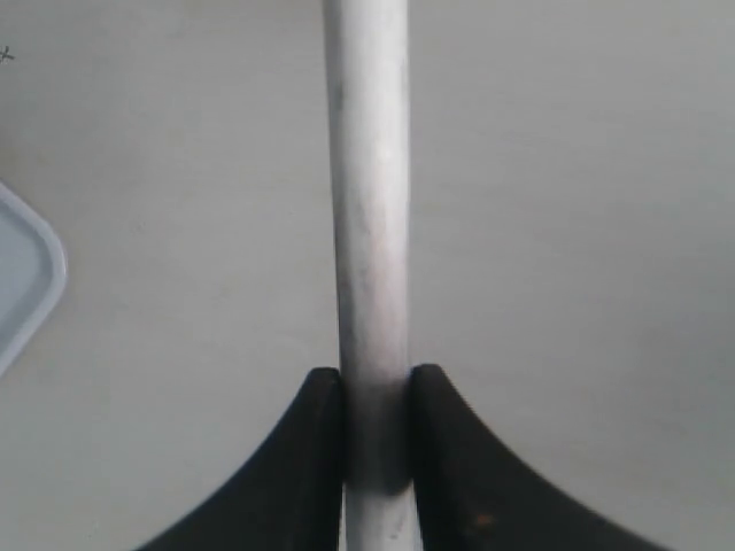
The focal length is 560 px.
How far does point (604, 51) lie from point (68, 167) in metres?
0.257

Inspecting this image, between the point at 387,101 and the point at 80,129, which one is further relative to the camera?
the point at 80,129

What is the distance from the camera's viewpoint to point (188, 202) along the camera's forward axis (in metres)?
0.278

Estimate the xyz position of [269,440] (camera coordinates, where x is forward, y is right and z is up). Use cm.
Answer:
(8.9, -1.5, -2.9)

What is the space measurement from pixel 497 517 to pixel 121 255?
261 millimetres

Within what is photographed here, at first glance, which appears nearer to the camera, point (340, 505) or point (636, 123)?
point (340, 505)

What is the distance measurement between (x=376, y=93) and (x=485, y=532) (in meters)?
0.065

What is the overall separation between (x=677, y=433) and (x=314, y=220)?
199mm

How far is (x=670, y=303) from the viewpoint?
26.1cm

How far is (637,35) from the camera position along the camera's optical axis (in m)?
0.246

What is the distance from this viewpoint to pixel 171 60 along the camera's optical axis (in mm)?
269

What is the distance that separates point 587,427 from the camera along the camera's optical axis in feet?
0.899

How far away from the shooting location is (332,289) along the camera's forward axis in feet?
0.909

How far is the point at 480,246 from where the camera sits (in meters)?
0.266

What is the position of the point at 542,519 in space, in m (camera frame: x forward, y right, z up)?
(0.066, 0.020, -0.031)

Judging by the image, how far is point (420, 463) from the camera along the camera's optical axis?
9.8 cm

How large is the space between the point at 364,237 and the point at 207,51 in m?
0.206

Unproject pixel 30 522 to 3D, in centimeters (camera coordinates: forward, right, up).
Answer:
(31.6, -18.6, -15.0)

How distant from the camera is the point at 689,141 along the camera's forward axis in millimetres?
250

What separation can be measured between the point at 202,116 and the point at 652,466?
273 millimetres

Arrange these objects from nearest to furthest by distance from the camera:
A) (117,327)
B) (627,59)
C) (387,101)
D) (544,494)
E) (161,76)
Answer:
1. (544,494)
2. (387,101)
3. (627,59)
4. (161,76)
5. (117,327)

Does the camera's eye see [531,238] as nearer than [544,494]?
No

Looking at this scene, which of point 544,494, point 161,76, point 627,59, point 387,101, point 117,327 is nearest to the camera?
point 544,494
